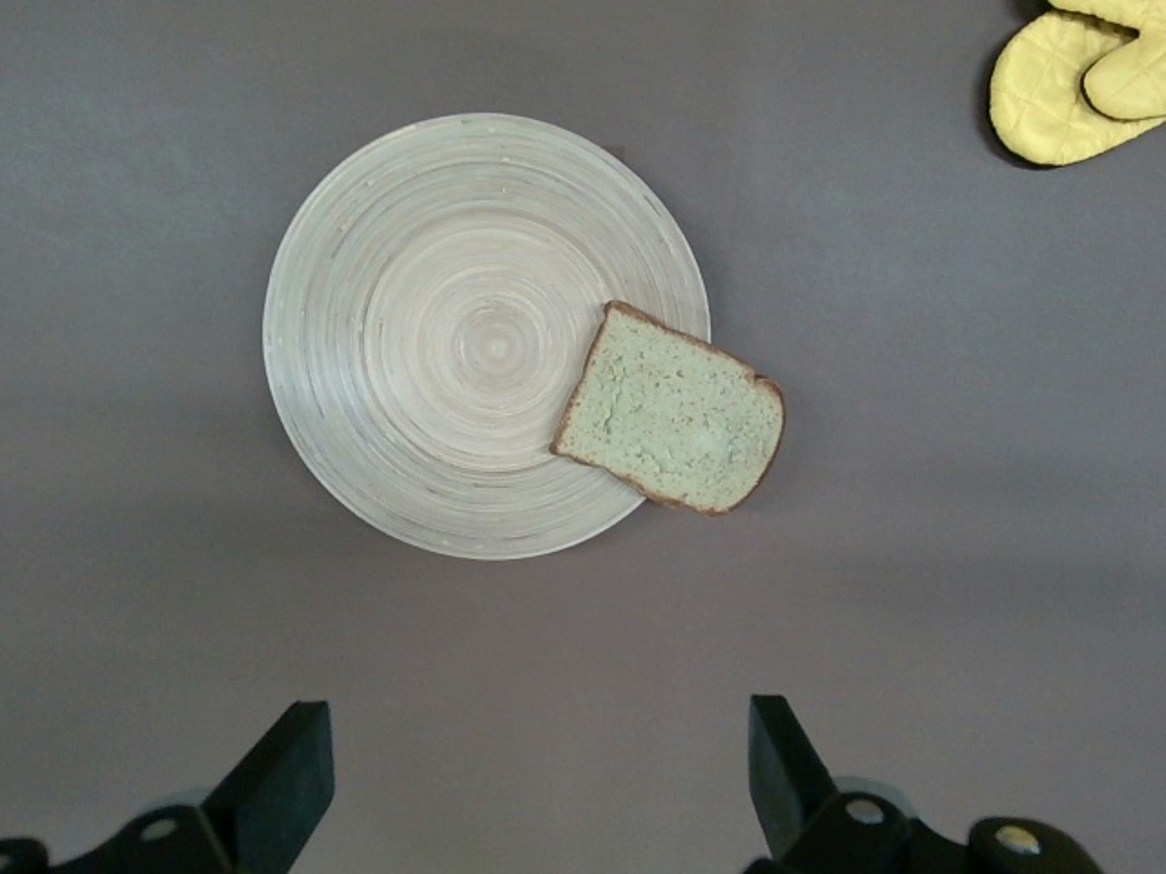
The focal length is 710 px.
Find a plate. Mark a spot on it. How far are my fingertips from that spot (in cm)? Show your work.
Where the fingertips would meet: pixel (544, 711), depth ≈ 16.4 cm
Plate: pixel (447, 268), depth ≈ 50.0 cm
Ahead = object depth − fingertip depth = 50.0 − 16.4 = 33.6 cm
Right of the fingertips ≈ -9.0 cm
Down from the fingertips ≈ -18.7 cm
Total distance = √(ahead² + right² + down²) = √(33.6² + (-9.0)² + (-18.7)²) = 39.5 cm
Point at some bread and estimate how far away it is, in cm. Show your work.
Position in the image: (665, 410)
Opposite edges: (584, 375), (772, 464)
Apparent size = √((772 − 584)² + (464 − 375)²) = 208 px
True size ≈ 14.0 cm
Distance from the camera = focal length × true size / apparent size = 710 × 14.0 / 208 = 47.8 cm
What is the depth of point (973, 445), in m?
0.539
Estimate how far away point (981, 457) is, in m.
0.541
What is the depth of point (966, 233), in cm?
51.1
